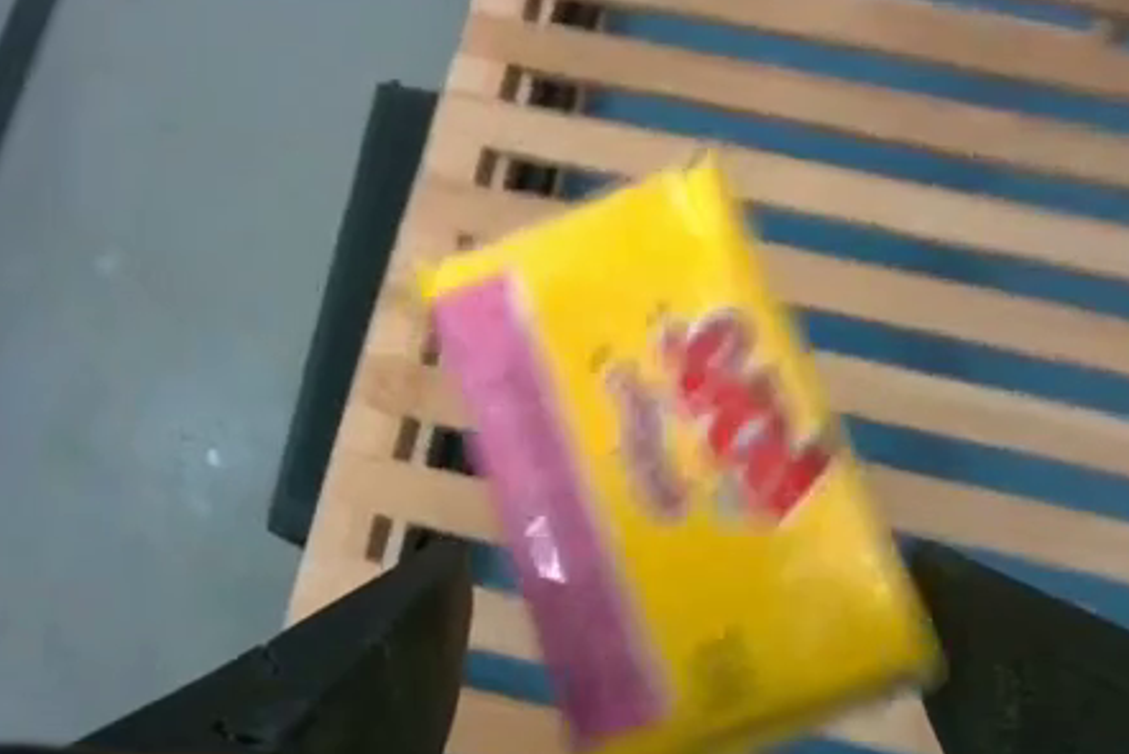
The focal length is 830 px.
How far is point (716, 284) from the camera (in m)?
0.10
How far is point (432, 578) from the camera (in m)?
0.09
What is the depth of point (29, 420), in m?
1.24
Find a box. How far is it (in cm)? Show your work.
Position in the image: (670, 476)
Opposite edges: (551, 219), (774, 743)
Size in the image = √((774 - 551)² + (743 - 219)²) = 569 px
Actual size ≈ 6.5 cm
Distance = focal length · actual size / size in the image = 830 · 6.5 / 569 = 9.5 cm
